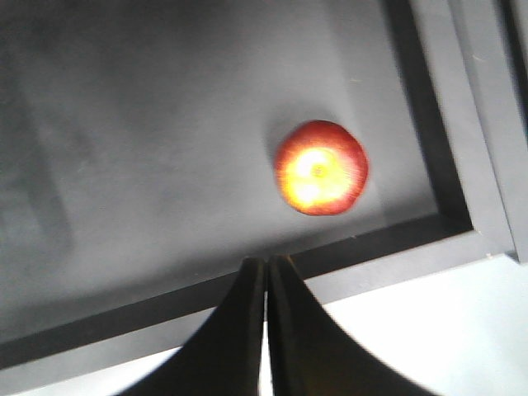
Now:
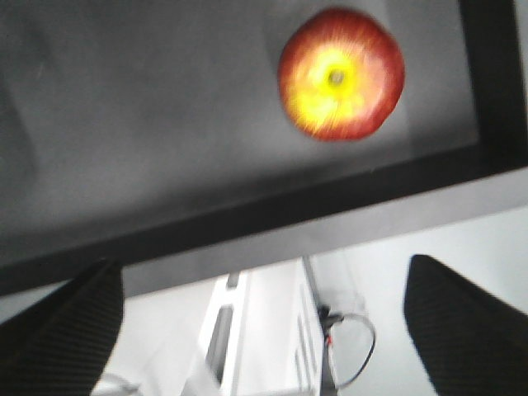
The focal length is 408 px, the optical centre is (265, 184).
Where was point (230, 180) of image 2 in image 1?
[236, 249]
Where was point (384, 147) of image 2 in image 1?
[361, 218]
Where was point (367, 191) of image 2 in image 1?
[349, 256]
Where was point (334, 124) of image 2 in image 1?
[318, 204]
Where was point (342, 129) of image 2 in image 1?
[324, 207]
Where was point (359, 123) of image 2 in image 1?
[337, 202]
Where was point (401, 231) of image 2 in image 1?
[378, 288]
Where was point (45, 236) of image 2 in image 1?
[77, 303]
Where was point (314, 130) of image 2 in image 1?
[303, 208]
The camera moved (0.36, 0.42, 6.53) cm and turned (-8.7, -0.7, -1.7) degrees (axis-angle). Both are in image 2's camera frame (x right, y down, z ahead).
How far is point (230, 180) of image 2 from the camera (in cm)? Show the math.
Same point in image 1: (236, 249)
Lens distortion: small
Corrected for the turn = (236, 249) rotated by (8.7, 0.7, 1.7) degrees = (240, 186)
Parallax in x = 240 - 230 = 10 px
Pixels from centre = 240 - 265 = -25 px
Depth = (focal length * move right - pixels from centre * move ahead) / parallax = (408 * 0.36 - (-25) * 6.53) / 10 = (146.88 - (-163.25)) / 10 = 310.13 / 10 = 31.0 cm
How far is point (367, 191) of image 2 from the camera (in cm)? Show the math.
Same point in image 1: (349, 256)
Lens distortion: small
Corrected for the turn = (349, 256) rotated by (8.7, 0.7, 1.7) degrees = (352, 196)
Parallax in x = 352 - 367 = -15 px
Pixels from centre = 352 - 265 = 87 px
Depth = (focal length * move right - pixels from centre * move ahead) / parallax = (408 * 0.36 - 87 * 6.53) / (-15) = (146.88 - 568.11) / (-15) = -421.23 / (-15) = 28.1 cm
